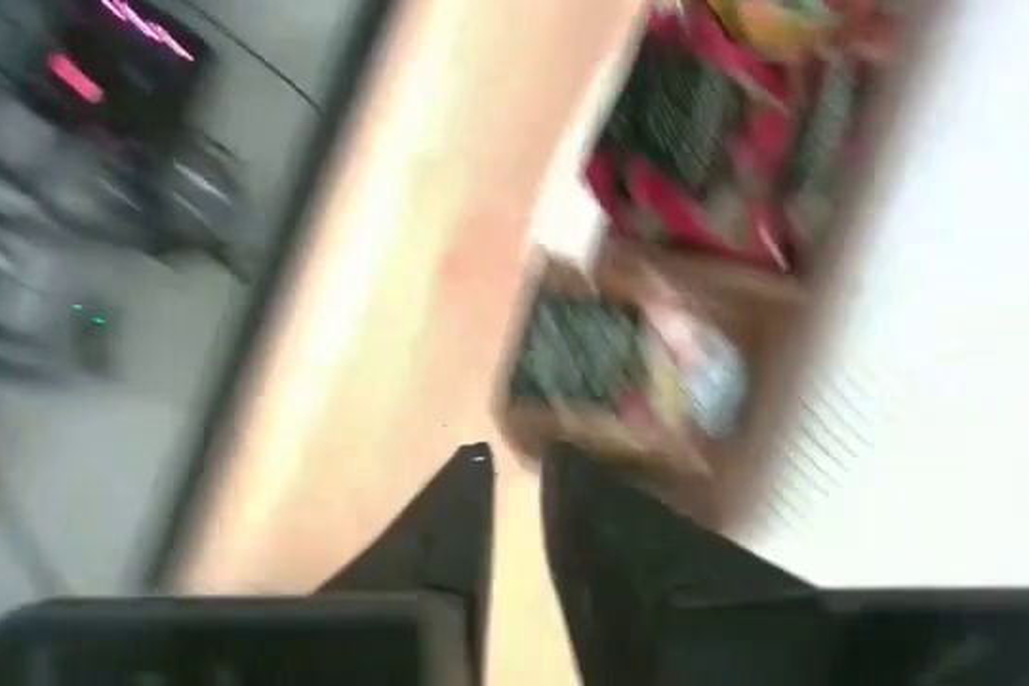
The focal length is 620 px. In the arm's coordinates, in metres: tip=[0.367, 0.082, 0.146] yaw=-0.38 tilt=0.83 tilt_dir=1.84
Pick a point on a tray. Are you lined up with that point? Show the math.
Tray: at (753, 448)
Going straight down, the gripper lands at: (706, 494)
Error right in the image ≈ 0.020 m
Error up in the image ≈ 0.014 m
Image right, in the arm's axes = (cos(yaw), sin(yaw)) = (cos(-0.38), sin(-0.38)) = (0.929, -0.371)
Image up, in the arm's axes = (-sin(yaw), cos(yaw)) = (0.371, 0.929)
Move = error right · image right + error up · image up = 0.020 · (0.929, -0.371) + 0.014 · (0.371, 0.929) = (0.024, 0.006) m
New position = tip + move = (0.367, 0.082) + (0.024, 0.006) = (0.391, 0.088) m
Length of the move = √(0.024² + 0.006²) = 0.025 m
Lined up (within 0.02 m)? 0.025 ≥ 0.02, so no
